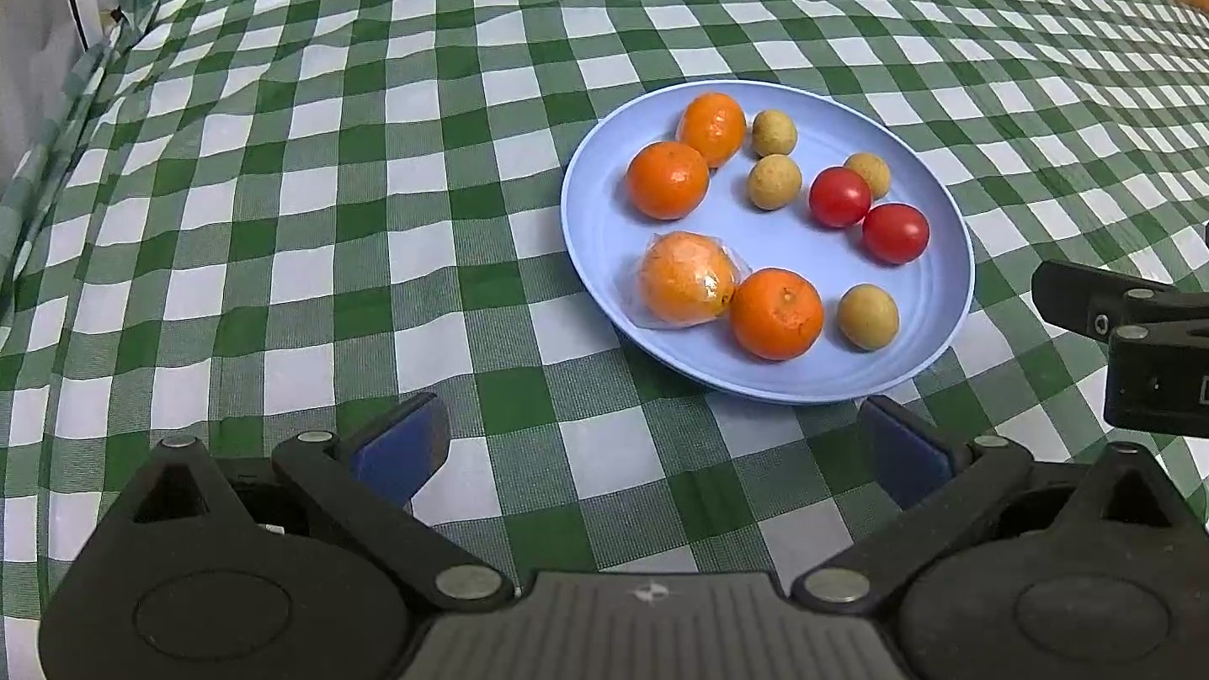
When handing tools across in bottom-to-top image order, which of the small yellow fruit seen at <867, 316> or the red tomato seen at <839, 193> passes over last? the red tomato
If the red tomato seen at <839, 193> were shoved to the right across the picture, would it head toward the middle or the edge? the edge
